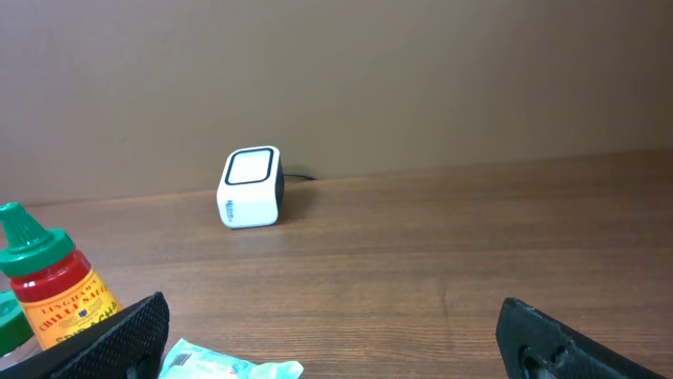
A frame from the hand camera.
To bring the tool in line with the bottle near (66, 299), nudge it left.
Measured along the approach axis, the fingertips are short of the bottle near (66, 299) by 0.108m.
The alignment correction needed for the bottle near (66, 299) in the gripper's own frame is 0.185m to the left and 0.096m down.
